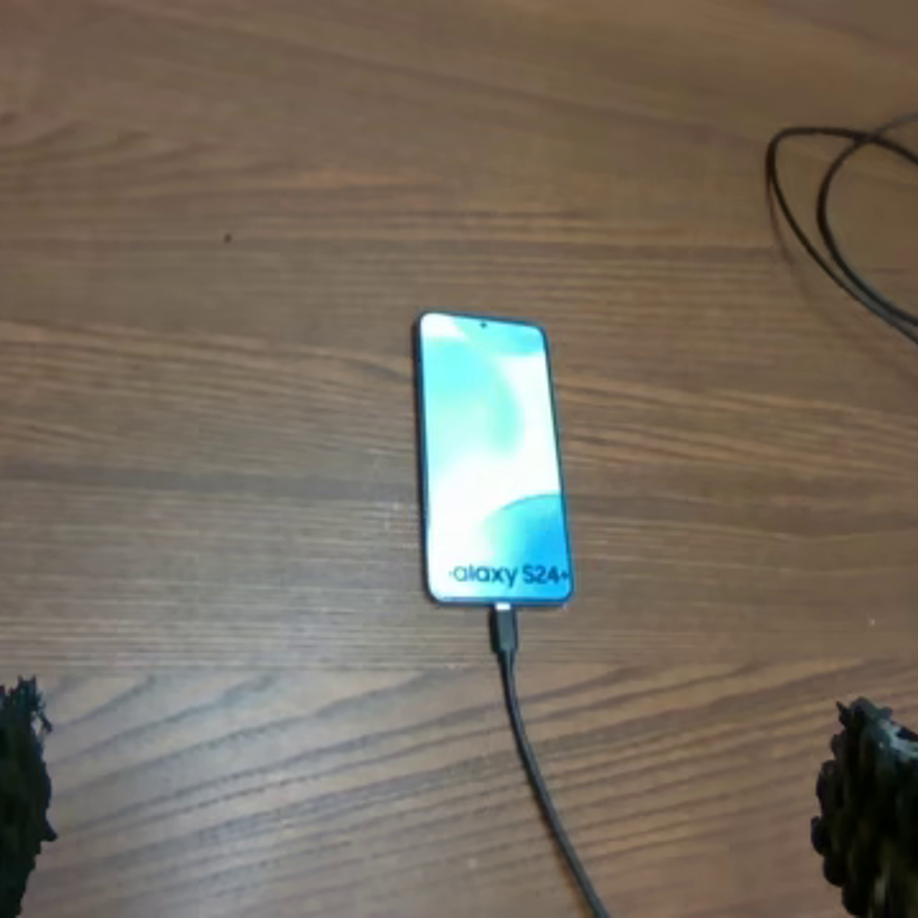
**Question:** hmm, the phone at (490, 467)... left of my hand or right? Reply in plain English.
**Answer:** Measured against the claw, the phone at (490, 467) lies right.

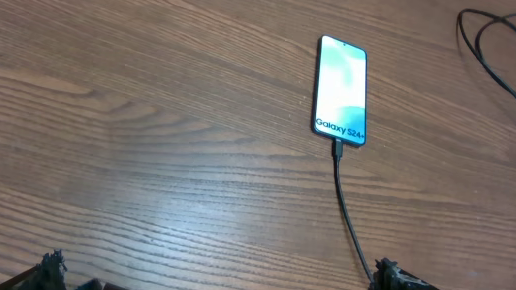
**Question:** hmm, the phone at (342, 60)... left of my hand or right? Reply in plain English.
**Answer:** Measured against the claw, the phone at (342, 60) lies right.

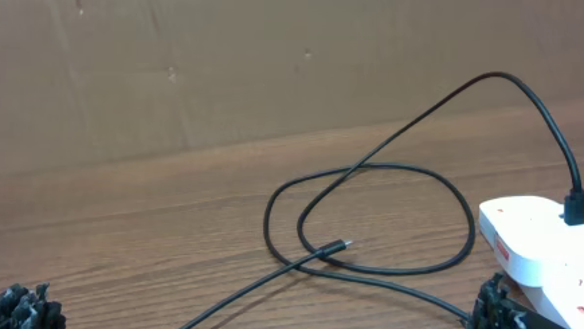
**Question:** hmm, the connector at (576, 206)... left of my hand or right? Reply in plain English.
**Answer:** Measured against the claw, the connector at (576, 206) lies right.

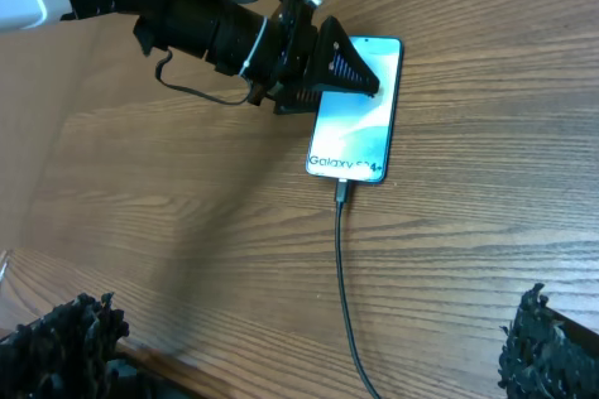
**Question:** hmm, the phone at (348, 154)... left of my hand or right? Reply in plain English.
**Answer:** Measured against the claw, the phone at (348, 154) lies right.

